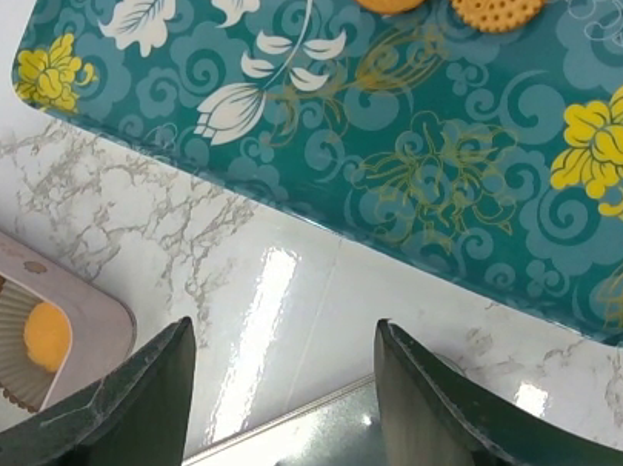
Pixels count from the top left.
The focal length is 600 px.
Of the left or right border of the picture, which does the tray at column 554, row 165 sit away from?
A) right
B) left
B) left
If you push the tray at column 554, row 165 toward the centre of the photo, on which side of it are you, right or left?
A) left
B) right
B) right
